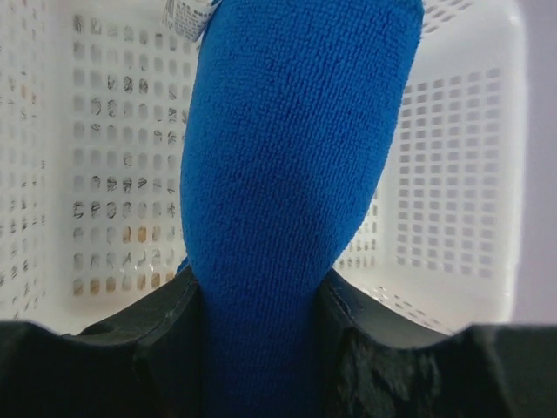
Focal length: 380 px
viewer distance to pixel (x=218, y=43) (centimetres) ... 9.7
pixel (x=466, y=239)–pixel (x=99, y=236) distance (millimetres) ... 278
